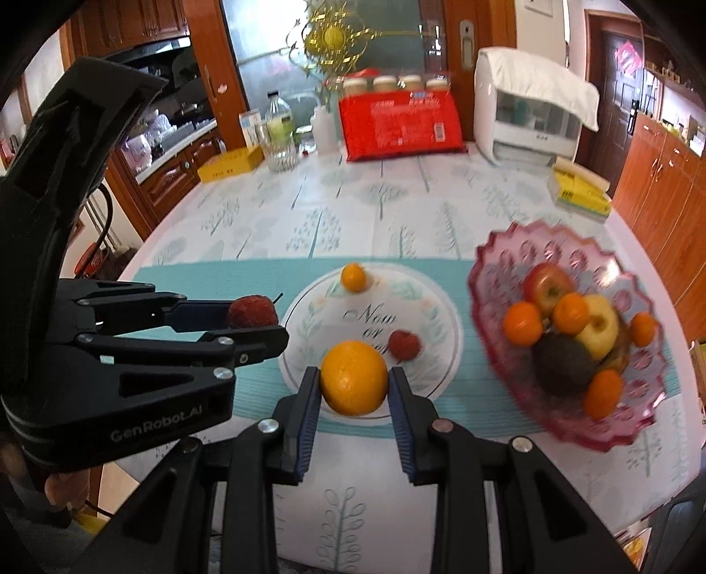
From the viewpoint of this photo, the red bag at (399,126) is 0.50 m away.
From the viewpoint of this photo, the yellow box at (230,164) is 0.61 m away.
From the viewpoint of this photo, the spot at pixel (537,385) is 0.20 m away.
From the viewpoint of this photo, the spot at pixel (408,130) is 0.50 m away.
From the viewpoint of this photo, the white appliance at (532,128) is 0.40 m away.
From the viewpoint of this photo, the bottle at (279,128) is 0.59 m away.
